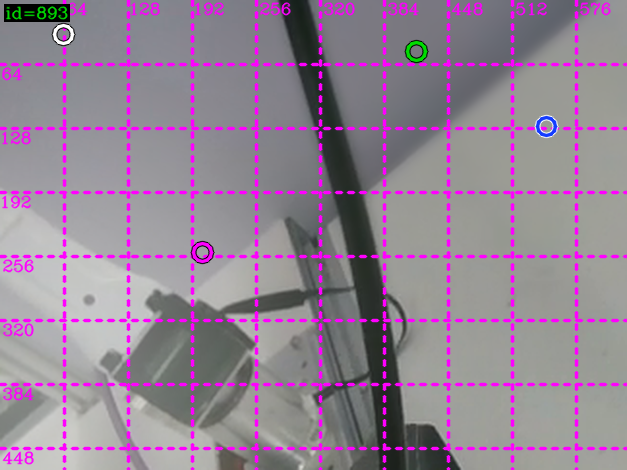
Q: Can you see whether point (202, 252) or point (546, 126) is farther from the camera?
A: point (202, 252)
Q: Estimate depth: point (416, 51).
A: 75.2 cm
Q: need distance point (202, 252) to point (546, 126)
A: 38.7 cm
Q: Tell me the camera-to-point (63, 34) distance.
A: 70.4 cm
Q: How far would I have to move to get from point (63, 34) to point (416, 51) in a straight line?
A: 31.8 cm
